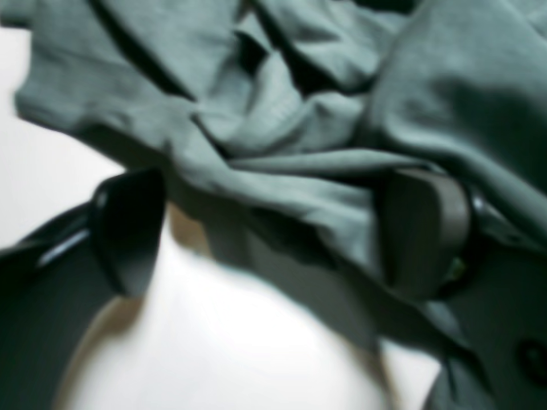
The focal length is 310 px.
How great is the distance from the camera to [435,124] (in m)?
0.10

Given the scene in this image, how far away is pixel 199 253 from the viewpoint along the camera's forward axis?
0.13m

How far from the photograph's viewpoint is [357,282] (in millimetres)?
129

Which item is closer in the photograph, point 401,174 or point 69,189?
point 401,174

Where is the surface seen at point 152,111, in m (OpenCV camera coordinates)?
(-0.047, -0.036, 0.121)

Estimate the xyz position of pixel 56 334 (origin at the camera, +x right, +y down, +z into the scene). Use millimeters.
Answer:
(-45, 27, 64)

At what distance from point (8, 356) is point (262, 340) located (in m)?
0.08

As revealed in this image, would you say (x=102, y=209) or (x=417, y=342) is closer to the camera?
(x=102, y=209)

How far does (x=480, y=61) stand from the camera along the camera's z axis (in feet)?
0.31

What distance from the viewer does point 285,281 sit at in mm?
130

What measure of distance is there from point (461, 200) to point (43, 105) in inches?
7.22

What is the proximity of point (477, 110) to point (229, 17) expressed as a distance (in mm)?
112

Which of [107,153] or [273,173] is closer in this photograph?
[273,173]

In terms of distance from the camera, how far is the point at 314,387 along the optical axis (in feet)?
0.38

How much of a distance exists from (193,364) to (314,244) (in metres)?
0.07

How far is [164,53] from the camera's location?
0.13m

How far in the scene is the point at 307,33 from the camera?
0.12 metres

